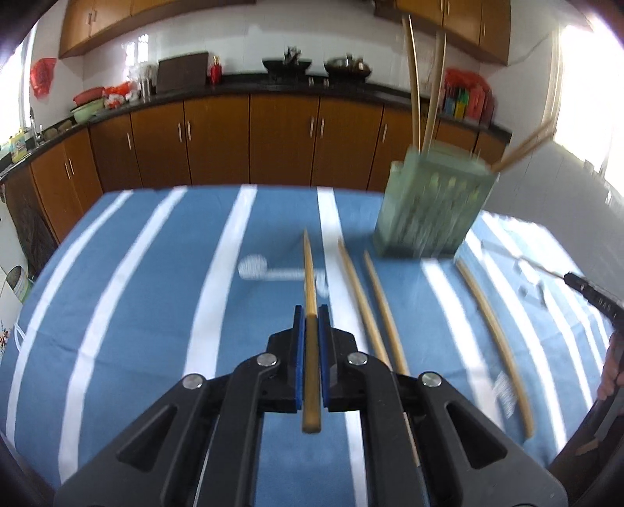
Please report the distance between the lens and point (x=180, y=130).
Approximately 1086 mm
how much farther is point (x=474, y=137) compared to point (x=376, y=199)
Approximately 865 mm
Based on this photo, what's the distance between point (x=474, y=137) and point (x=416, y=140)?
Approximately 1693 mm
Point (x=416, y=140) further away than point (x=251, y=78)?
No
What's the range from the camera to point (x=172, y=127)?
Approximately 1063 mm
